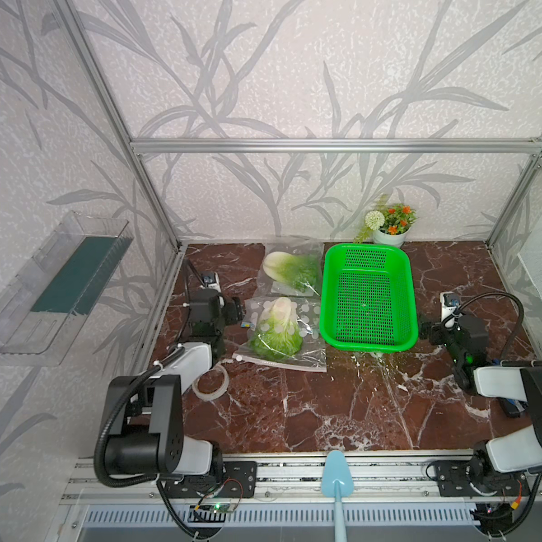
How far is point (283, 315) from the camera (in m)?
0.936
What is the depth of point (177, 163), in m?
1.019
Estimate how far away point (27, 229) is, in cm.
64.5
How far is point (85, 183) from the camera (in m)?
0.815
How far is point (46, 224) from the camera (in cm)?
69.4
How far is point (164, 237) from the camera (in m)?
1.206
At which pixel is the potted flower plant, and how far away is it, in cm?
(387, 226), 110.5 cm
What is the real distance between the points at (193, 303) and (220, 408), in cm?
32.5
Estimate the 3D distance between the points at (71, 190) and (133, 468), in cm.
64.8
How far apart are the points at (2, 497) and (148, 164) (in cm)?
84.8
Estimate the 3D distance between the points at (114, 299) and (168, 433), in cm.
63.6
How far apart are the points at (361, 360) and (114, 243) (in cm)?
67.9
